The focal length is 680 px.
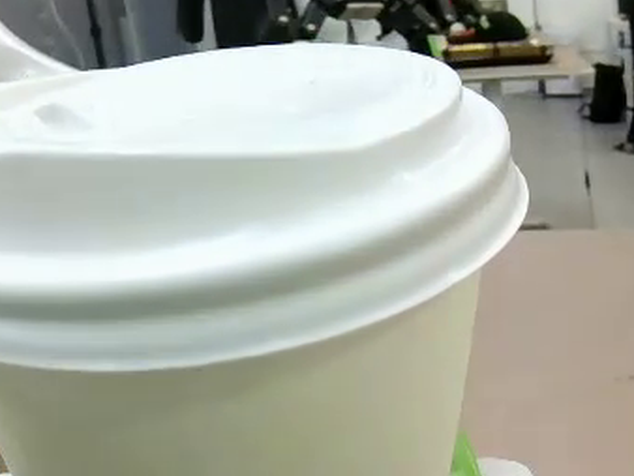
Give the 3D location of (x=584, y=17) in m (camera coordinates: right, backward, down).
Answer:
(2.489, -5.713, -1.967)

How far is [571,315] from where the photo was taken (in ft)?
2.021

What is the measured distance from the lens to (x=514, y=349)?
0.576 metres

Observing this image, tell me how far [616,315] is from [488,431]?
0.692 feet

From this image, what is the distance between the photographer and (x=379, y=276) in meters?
0.068

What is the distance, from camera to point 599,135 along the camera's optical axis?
430.2 centimetres

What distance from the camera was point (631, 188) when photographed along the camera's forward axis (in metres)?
3.310

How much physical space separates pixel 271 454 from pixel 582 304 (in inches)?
24.36

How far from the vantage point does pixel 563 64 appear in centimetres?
188.5

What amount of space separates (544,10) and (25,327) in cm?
644.1

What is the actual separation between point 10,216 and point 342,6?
1.353 ft

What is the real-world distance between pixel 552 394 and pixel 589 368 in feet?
0.164

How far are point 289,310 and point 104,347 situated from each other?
0.018 metres

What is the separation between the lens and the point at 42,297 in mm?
62

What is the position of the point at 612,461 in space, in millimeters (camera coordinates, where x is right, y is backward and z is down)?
(207, -425, 151)

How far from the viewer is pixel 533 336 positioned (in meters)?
0.593

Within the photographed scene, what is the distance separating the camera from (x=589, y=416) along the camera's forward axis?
474 millimetres

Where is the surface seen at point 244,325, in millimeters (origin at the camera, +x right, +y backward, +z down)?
(-7, -64, 8)
